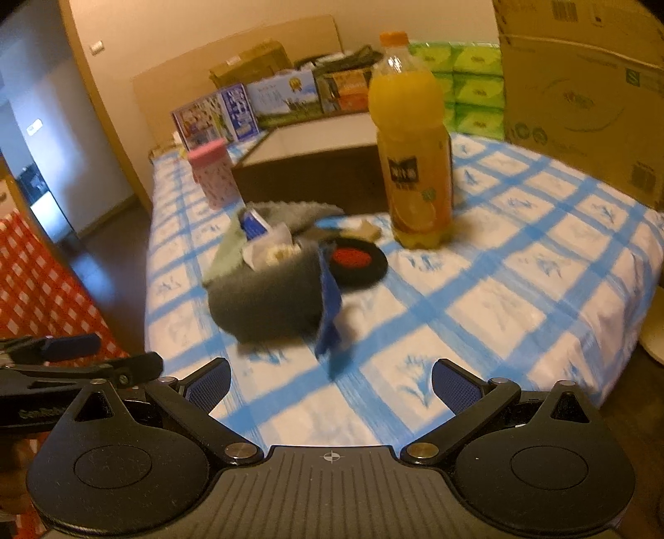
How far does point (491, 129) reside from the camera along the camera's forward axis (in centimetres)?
61.9

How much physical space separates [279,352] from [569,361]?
304mm

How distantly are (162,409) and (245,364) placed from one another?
262 mm

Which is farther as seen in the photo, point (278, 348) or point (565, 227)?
point (565, 227)

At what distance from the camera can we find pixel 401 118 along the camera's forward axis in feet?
0.958

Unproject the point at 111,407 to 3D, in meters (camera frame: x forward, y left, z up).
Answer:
(0.065, 0.061, -0.033)

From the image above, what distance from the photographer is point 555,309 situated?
273 mm

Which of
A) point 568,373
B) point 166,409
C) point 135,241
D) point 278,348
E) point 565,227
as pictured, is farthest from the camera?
point 135,241

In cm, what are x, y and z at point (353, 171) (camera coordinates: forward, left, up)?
(42.9, -3.1, 16.7)

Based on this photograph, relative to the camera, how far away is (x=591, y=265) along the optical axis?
0.968ft

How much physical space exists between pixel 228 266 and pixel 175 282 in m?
0.178

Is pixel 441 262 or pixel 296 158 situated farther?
pixel 296 158

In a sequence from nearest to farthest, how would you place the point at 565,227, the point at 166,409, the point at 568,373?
the point at 166,409, the point at 568,373, the point at 565,227

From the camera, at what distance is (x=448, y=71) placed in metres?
0.592

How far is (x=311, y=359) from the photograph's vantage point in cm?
31.3

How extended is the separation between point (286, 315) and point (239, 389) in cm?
9.5

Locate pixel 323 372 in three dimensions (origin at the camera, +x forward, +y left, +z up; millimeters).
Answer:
(300, 9, -85)

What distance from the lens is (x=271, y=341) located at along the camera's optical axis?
0.342 m

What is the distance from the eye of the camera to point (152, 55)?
3.895ft

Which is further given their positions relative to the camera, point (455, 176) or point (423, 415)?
point (455, 176)

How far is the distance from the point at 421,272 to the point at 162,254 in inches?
19.28

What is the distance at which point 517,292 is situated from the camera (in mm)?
306

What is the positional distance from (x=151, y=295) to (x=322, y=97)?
2.872 feet
